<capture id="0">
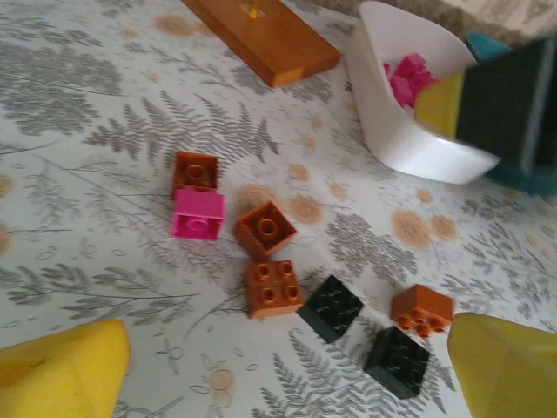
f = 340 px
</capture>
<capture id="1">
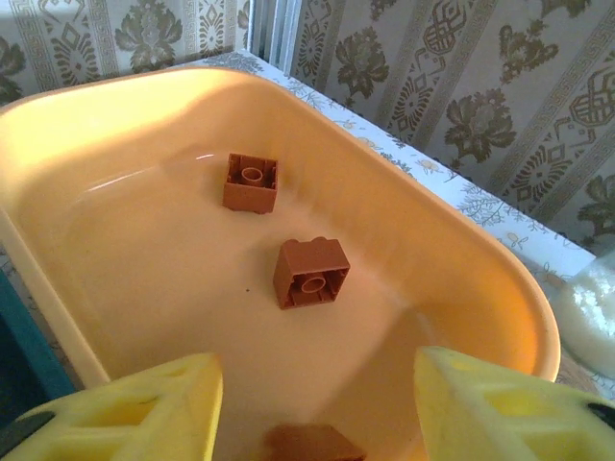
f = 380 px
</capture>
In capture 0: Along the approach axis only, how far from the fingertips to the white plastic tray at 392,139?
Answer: I'd say 9.8 inches.
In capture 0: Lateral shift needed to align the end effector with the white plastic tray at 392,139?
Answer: Should be 4.0 inches to the right.
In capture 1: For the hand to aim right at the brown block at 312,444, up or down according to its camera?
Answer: Down, toward the brown block at 312,444.
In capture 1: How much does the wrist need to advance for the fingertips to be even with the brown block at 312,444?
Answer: Roughly 1.3 inches.
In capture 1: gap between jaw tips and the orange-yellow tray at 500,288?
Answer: Looks like 4.5 inches.
